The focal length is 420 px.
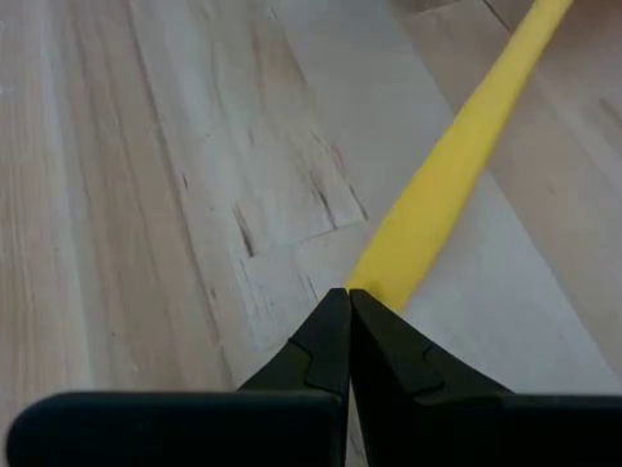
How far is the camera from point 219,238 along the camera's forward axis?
0.108 metres

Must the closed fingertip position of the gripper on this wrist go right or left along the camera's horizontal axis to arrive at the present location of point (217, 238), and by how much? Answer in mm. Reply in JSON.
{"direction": "left", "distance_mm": 34}

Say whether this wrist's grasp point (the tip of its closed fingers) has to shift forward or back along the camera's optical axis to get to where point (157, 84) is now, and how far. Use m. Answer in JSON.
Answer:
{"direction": "forward", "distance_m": 0.023}

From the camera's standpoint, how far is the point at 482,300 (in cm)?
10.4

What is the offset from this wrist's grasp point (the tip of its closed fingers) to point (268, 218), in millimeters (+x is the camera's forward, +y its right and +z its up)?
(1, -21, 23)

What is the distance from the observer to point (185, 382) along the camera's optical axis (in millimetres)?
94

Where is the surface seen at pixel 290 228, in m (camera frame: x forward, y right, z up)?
(0.109, -0.005, 0.001)

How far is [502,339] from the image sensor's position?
0.100 metres

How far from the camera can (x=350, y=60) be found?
13.2cm

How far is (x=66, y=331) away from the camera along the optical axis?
0.098 metres

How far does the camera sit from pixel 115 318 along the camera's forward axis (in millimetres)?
99

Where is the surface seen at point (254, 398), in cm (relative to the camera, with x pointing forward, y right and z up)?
(3.5, -0.5, -1.4)

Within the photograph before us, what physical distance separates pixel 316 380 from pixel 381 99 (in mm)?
91

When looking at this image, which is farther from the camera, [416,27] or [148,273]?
[416,27]

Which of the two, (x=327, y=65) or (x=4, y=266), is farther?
(x=327, y=65)

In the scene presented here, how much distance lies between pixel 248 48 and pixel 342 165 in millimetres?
53

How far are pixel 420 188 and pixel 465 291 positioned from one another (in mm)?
30

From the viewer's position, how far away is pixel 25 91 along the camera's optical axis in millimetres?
132

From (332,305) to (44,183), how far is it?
8.6 centimetres

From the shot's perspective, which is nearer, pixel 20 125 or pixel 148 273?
pixel 148 273

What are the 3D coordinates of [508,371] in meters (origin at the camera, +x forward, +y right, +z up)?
(0.098, 0.046, -0.032)

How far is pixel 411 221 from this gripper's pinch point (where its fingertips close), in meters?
0.028

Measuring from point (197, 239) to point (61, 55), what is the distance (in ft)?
0.281

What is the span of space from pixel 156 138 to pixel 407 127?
0.074 metres

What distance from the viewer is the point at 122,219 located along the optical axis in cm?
10.9
